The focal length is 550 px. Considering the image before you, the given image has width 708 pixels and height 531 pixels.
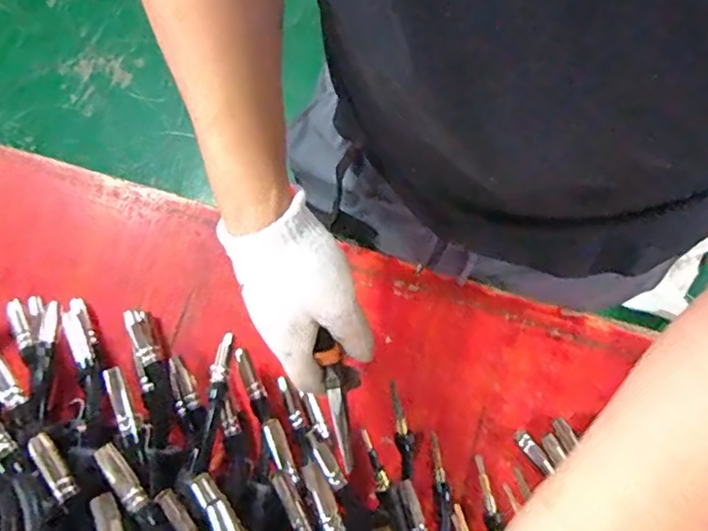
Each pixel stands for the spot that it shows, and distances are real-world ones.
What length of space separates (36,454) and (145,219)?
0.281 m

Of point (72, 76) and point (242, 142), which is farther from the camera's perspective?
point (72, 76)

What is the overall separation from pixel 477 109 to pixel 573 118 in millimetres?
60

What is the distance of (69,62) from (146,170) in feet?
1.335

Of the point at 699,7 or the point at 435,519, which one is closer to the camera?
the point at 699,7

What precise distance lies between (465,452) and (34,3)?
171.2 cm

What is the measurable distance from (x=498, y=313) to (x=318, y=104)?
284 mm

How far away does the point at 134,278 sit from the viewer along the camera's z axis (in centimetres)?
61.1

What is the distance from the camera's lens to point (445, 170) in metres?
0.412

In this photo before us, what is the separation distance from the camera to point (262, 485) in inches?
18.92

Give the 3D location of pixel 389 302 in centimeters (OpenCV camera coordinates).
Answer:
(3.7, 3.9, 57.0)

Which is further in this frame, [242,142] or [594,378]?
[594,378]

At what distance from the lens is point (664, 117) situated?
30.1cm

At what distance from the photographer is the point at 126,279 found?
2.004 ft

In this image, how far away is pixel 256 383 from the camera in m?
0.516

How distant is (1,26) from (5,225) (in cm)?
124.5

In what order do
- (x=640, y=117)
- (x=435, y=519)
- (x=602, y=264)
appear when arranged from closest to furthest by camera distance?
(x=640, y=117), (x=602, y=264), (x=435, y=519)

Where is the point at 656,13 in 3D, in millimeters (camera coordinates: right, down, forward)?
(158, -131, 286)

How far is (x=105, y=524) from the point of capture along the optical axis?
1.246 feet

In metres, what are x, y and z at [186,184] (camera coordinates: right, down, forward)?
(-0.439, -0.211, 1.439)

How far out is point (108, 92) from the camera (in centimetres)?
149.9

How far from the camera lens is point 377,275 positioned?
0.577 meters

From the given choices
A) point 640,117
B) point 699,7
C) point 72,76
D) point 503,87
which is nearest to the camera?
point 699,7
